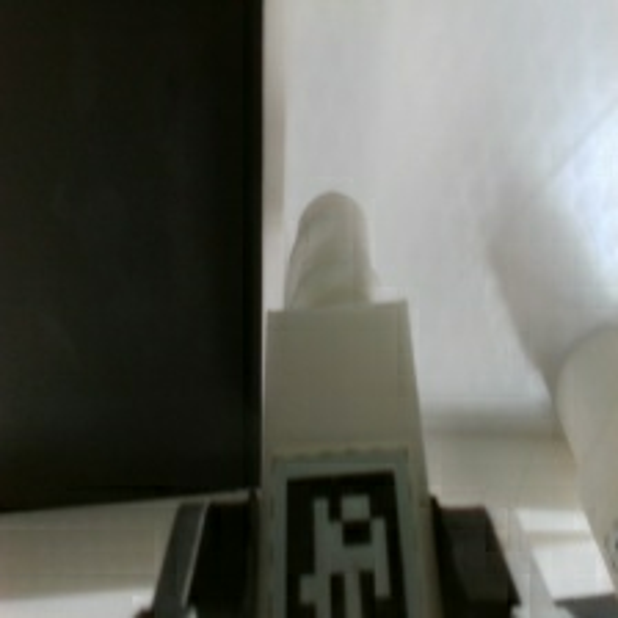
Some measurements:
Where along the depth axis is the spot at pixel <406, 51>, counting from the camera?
It's roughly 150 millimeters from the lens.
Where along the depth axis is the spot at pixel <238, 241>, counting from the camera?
It's roughly 172 millimeters from the lens.
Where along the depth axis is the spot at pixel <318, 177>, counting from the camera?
It's roughly 165 millimeters from the lens.
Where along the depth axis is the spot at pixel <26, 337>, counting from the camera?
It's roughly 186 millimeters from the lens.
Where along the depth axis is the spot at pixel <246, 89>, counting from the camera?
It's roughly 154 millimeters from the lens.
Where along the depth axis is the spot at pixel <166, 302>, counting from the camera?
It's roughly 180 millimeters from the lens.
